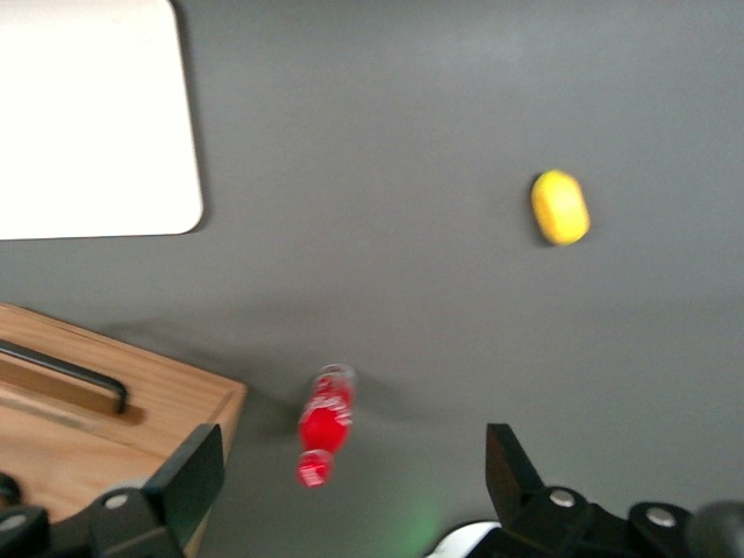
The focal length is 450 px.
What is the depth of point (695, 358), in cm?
58.3
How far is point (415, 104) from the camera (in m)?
0.500
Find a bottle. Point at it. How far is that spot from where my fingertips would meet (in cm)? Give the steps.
Where the fingertips would meet: pixel (349, 433), depth ≈ 15.5 cm
Bottle: pixel (322, 427), depth ≈ 47.3 cm
Forward = object depth - fingertip depth = 47.3 - 15.5 = 31.8 cm
Right of the fingertips ≈ -4.8 cm
Down from the fingertips ≈ 10.3 cm
Total distance = √(forward² + right² + down²) = √(31.8² + (-4.8)² + 10.3²) = 33.8 cm
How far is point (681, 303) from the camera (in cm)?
56.3
